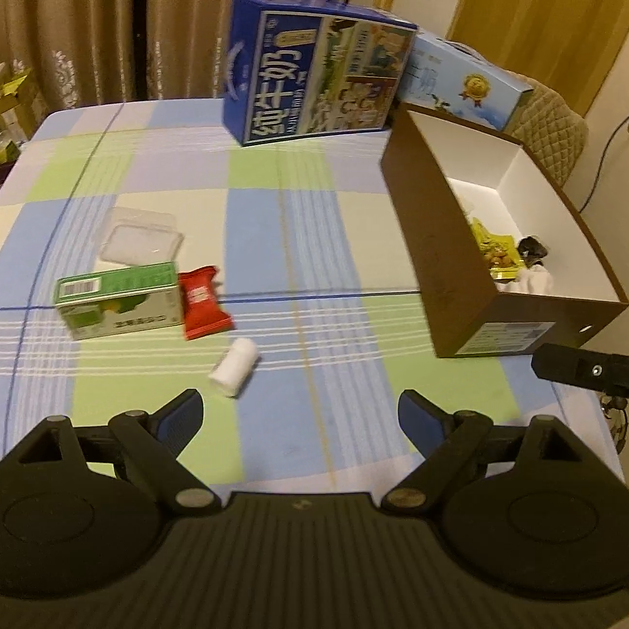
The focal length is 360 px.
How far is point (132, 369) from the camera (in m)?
0.296
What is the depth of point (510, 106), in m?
0.443
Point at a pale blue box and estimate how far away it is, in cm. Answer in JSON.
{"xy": [464, 82], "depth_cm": 47.3}
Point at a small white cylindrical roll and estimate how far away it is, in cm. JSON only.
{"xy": [233, 367], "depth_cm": 29.0}
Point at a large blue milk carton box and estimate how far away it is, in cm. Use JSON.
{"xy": [310, 78], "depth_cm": 45.0}
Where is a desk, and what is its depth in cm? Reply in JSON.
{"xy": [261, 203], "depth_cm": 44.0}
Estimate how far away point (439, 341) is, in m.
0.355
